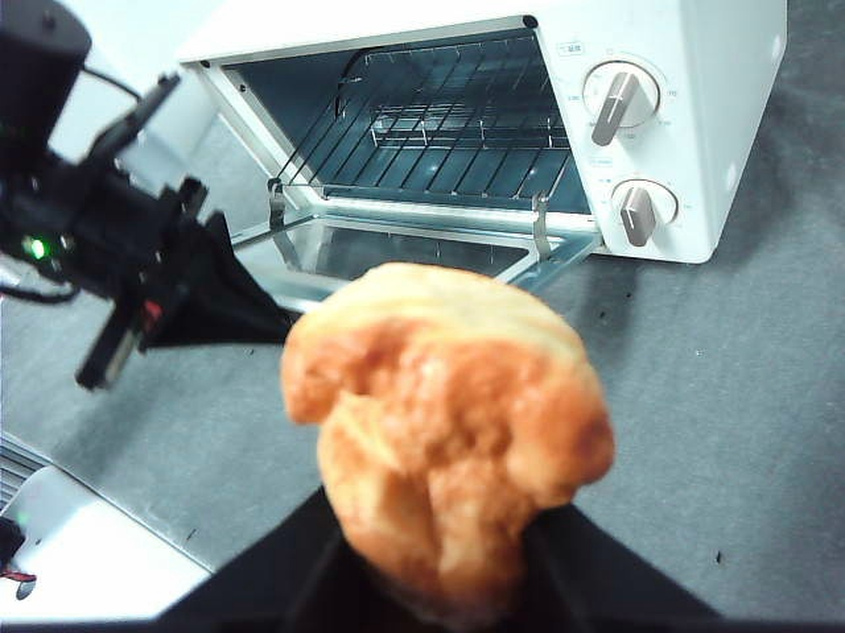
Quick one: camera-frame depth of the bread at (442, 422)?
Approximately 77 mm.
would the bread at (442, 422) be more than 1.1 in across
Yep.
